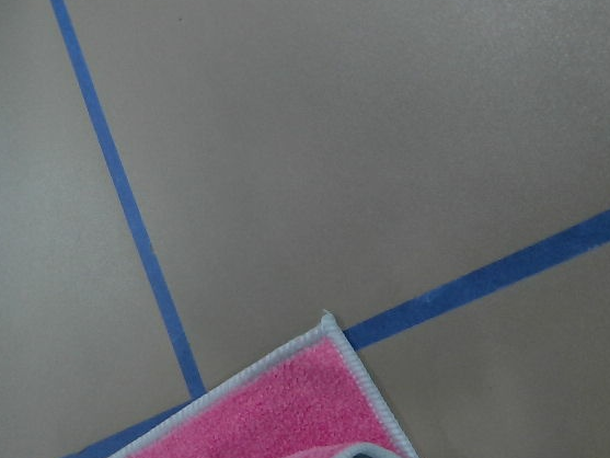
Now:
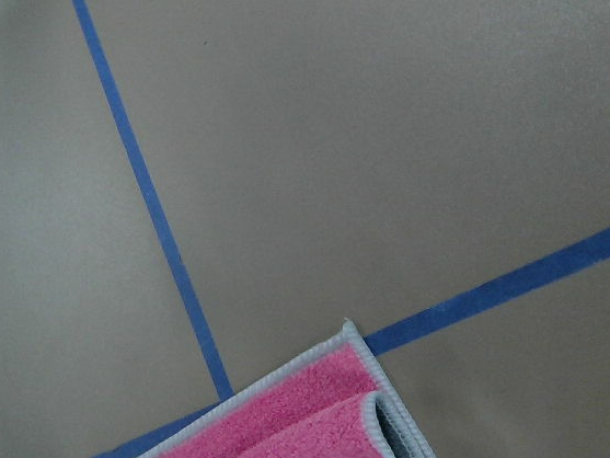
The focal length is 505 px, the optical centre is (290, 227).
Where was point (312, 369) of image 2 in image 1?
[289, 365]
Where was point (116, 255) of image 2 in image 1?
[85, 245]
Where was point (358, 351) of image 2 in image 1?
[337, 345]
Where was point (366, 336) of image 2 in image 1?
[346, 329]
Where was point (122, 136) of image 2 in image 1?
[92, 119]
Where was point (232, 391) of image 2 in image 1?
[204, 389]
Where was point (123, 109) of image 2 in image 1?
[93, 90]
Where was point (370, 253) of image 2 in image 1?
[351, 241]
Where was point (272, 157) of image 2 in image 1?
[248, 139]
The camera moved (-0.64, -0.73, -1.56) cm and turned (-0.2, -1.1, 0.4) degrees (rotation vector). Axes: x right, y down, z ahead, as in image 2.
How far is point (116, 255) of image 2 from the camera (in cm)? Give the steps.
In image 1: (85, 245)
Lens distortion: small
Without the rotation = (85, 245) rotated by (0.2, 1.1, -0.4) degrees = (96, 244)
Parallax in x = 96 − 116 = -20 px
Pixels from centre = 96 − 290 = -194 px
Depth = (focal length × move right − pixels from centre × move ahead) / parallax = (505 × (-0.64) − (-194) × (-1.56)) / (-20) = (-323.2 − 302.64) / (-20) = -625.84 / (-20) = 31.3 cm
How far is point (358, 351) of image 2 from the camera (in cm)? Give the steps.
In image 1: (337, 345)
Lens distortion: small
Without the rotation = (337, 345) rotated by (0.2, 1.1, -0.4) degrees = (348, 343)
Parallax in x = 348 − 358 = -10 px
Pixels from centre = 348 − 290 = 58 px
Depth = (focal length × move right − pixels from centre × move ahead) / parallax = (505 × (-0.64) − 58 × (-1.56)) / (-10) = (-323.2 − (-90.48)) / (-10) = -232.72 / (-10) = 23.3 cm
